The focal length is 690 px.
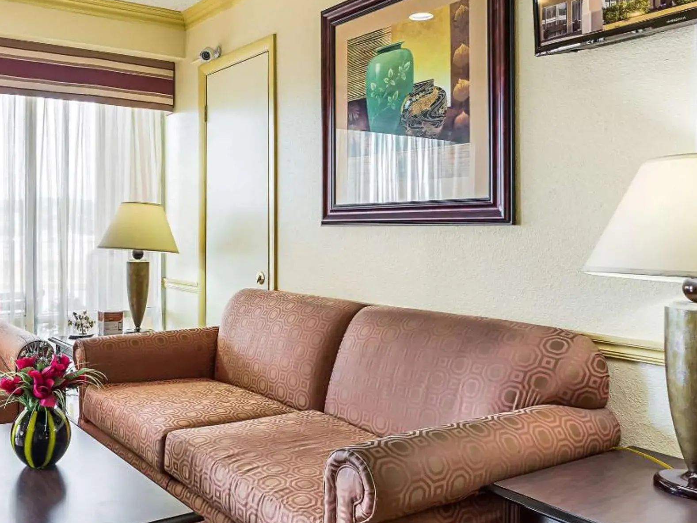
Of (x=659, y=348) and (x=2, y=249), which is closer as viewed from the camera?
(x=659, y=348)

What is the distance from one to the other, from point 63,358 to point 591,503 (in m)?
1.48

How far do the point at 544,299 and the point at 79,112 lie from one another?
3024mm

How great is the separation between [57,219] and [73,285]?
42cm

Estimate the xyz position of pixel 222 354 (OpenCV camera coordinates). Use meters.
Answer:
(-0.61, 0.45, 3.26)

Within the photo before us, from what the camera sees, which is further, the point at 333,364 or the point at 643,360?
the point at 333,364

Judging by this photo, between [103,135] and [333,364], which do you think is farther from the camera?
[103,135]

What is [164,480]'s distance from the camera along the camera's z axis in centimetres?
233

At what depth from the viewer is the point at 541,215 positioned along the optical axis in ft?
7.76

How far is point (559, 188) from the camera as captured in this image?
7.60 ft

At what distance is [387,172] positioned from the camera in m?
2.86

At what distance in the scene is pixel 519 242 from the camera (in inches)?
95.6

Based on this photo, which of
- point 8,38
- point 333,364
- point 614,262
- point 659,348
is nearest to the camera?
point 614,262

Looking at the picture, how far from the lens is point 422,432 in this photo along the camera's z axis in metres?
1.71

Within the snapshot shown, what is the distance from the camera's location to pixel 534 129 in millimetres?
2379

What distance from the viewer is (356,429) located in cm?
247

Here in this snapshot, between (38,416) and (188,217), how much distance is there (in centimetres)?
240

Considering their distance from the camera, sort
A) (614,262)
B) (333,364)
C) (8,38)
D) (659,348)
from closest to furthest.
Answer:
(614,262)
(659,348)
(333,364)
(8,38)

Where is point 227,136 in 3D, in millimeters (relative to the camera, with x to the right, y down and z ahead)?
(-692, -714, 3842)

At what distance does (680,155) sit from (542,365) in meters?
0.72

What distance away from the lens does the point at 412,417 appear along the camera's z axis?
234 cm

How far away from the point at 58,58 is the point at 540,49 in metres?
2.80

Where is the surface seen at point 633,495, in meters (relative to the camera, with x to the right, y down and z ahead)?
(0.63, 0.53, 1.71)
